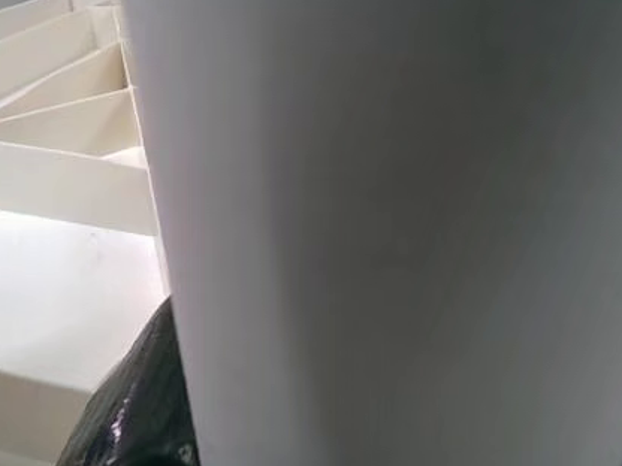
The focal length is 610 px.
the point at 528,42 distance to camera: 4.2 cm
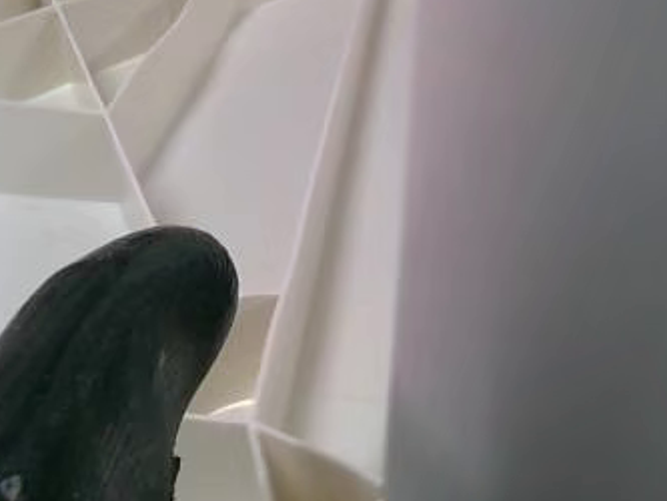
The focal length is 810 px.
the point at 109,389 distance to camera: 6.9 cm
